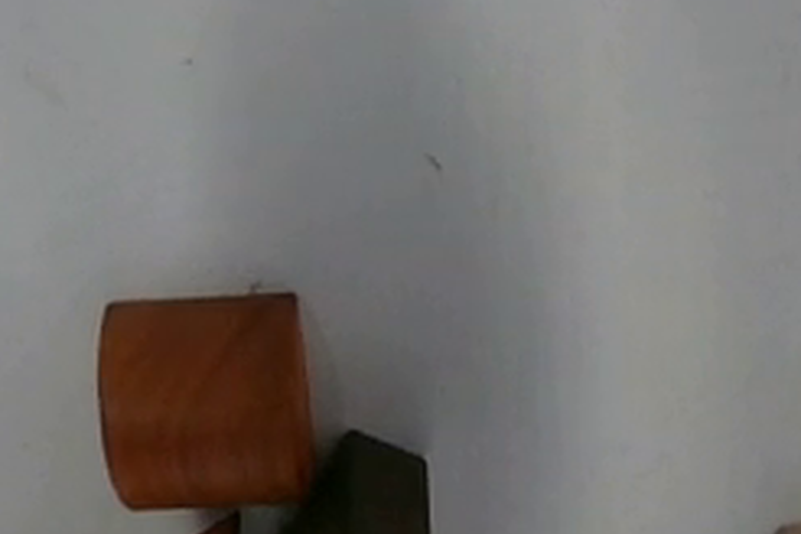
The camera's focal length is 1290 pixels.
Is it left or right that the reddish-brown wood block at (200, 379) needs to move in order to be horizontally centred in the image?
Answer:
right
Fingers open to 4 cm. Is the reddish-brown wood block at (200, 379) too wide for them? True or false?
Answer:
false
